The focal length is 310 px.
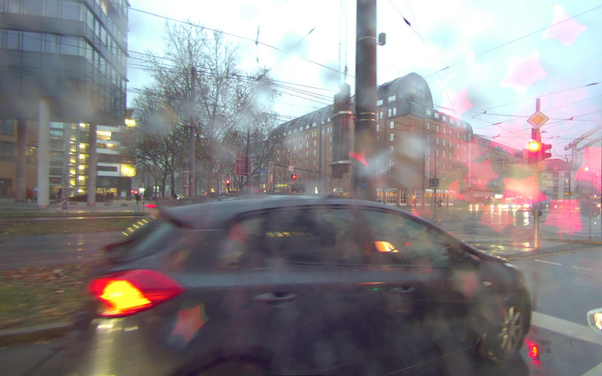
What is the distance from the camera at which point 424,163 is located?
6947cm

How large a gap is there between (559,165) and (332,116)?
8.10m

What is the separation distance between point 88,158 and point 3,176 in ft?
94.4

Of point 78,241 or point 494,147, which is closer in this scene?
point 78,241

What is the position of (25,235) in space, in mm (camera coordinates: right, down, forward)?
(-9880, 1551, 10993)

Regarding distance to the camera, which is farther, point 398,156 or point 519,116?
point 398,156

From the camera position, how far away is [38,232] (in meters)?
11.8

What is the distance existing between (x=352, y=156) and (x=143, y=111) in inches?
1164

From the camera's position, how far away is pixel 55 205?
24.6 metres

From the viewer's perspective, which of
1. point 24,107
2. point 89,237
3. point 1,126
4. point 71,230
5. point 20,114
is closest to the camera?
point 89,237

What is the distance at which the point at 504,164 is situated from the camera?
34.2 ft

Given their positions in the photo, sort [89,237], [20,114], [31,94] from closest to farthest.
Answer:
[89,237], [31,94], [20,114]

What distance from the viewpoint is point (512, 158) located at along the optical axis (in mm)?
10292

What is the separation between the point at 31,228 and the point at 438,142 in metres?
77.0

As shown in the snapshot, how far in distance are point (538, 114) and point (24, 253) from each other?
15.3 metres

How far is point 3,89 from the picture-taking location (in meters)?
27.7

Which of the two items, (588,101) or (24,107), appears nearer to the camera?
(588,101)

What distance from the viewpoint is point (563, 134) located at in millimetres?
9449

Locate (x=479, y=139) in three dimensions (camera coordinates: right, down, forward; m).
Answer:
(6.13, -1.68, 10.73)

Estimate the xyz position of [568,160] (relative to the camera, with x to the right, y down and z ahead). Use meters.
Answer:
(8.10, -0.87, 9.42)

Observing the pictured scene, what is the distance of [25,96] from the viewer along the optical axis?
94.1 feet

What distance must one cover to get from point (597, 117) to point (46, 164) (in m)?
37.9

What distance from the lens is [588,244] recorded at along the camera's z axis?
32.5ft
